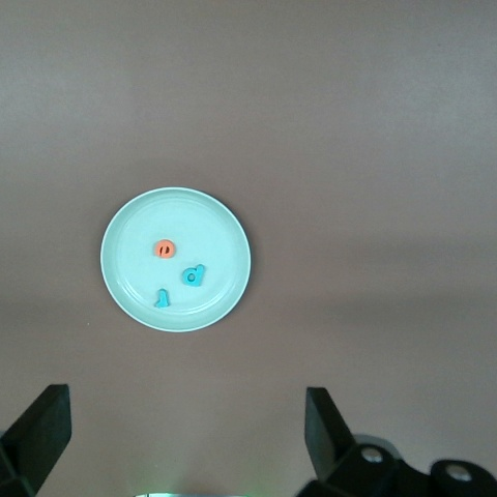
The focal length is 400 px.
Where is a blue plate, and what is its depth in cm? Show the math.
Position in the image: (181, 292)
Edges: (100, 259), (250, 259)
Size in the image = 250 - 100 = 150 px
True size ~ 19.8 cm
Distance = focal length * true size / size in the image = 400 * 19.8 / 150 = 52.8 cm
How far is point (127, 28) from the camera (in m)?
0.490
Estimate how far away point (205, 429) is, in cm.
61.8
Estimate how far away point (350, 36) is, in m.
0.485
